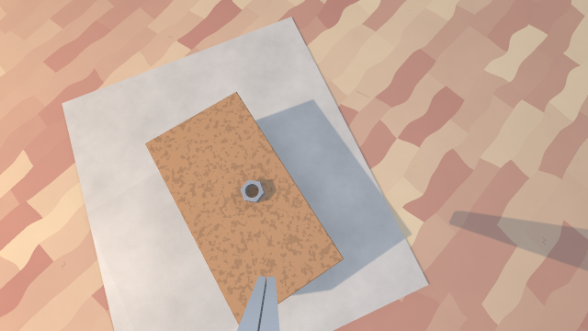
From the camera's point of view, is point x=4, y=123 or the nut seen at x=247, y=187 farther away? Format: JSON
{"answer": "point x=4, y=123"}
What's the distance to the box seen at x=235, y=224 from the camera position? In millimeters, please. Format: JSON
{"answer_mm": 197}
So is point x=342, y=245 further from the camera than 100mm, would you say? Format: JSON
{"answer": true}
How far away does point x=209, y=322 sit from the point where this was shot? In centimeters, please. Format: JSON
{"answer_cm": 24.4}
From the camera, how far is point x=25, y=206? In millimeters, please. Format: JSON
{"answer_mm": 276}
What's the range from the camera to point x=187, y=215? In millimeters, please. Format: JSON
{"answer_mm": 199}
